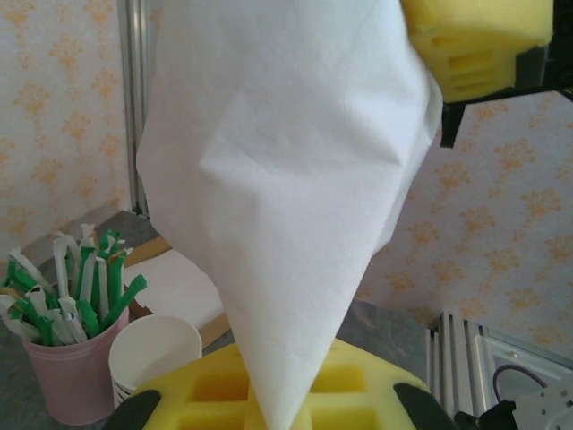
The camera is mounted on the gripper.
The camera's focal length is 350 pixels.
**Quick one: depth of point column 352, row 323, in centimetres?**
~65.5 centimetres.

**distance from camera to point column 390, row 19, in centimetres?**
~6.1 centimetres.

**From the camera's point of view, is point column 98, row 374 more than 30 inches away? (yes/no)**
No.

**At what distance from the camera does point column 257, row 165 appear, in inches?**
~2.5 inches.

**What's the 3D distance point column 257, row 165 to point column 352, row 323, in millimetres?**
~642 millimetres.

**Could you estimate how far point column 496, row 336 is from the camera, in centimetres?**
~68.5 centimetres.

